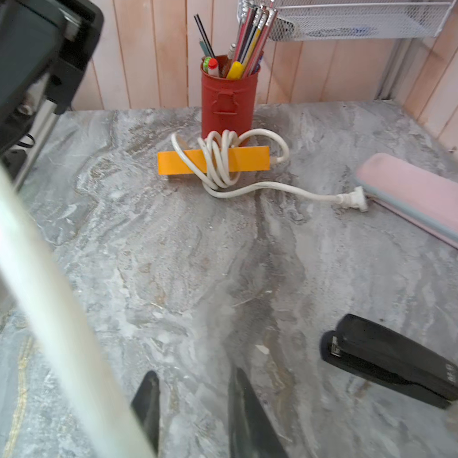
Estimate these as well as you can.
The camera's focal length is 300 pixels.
To stack the black stapler at (391, 362) on top of the wrapped yellow strip at (212, 161), which way across the picture must the black stapler at (391, 362) be moved, left or right?
(a) left
(b) right
=> a
To turn away from the black stapler at (391, 362), should the wrist camera pan right or left?
(a) left
(b) right
=> a
Would the centre of the photo get closer to the pink case at (432, 206) if the pink case at (432, 206) were nudged slightly rightward?
(a) yes
(b) no
=> b
In a top-to-bottom list of what's in the photo, would the red pencil cup at (229, 100) be placed ahead of the black stapler at (391, 362)?
(a) no
(b) yes
=> b
Suppose you list the objects from nearest to farthest relative to the camera. Is the red pencil cup at (229, 100) listed later than the black stapler at (391, 362)?
(a) yes
(b) no
=> a
